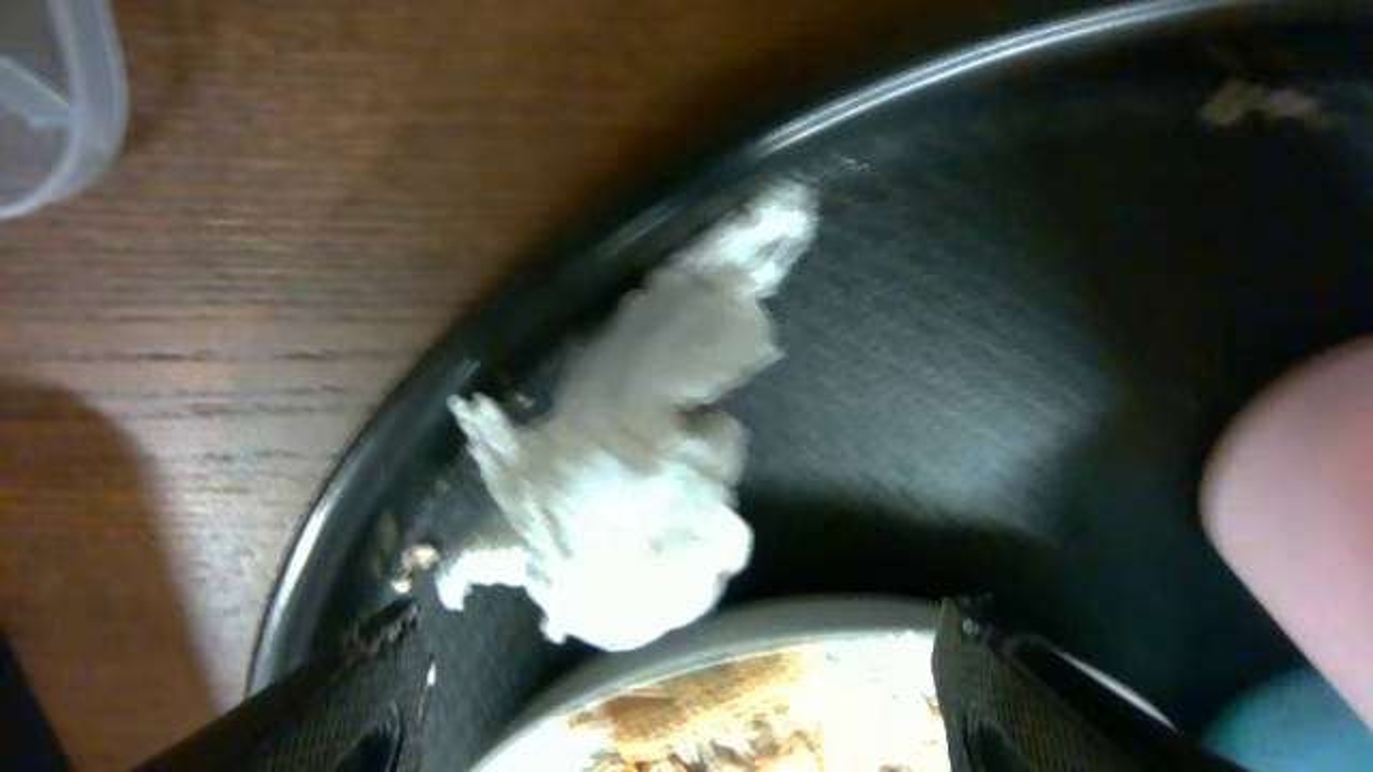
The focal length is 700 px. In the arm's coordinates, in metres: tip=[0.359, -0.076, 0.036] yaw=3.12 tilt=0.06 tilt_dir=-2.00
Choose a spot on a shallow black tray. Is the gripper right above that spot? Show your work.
Shallow black tray: pixel (1088, 256)
Spot straight below the gripper: (681, 611)
Gap right in the image ≈ 0.070 m
Gap up in the image ≈ 0.045 m
Image right, in the arm's axes = (cos(yaw), sin(yaw)) = (cos(3.12), sin(3.12)) = (-1.000, 0.022)
Image up, in the arm's axes = (-sin(yaw), cos(yaw)) = (-0.022, -1.000)
Move = gap right × image right + gap up × image up = 0.070 × (-1.000, 0.022) + 0.045 × (-0.022, -1.000) = (-0.071, -0.043) m
Target = tip + move = (0.359, -0.076) + (-0.071, -0.043) = (0.288, -0.119) m
Length of the move = √((-0.071)² + (-0.043)²) = 0.083 m
Lined up (within 0.02 m)? 0.083 ≥ 0.02, so no
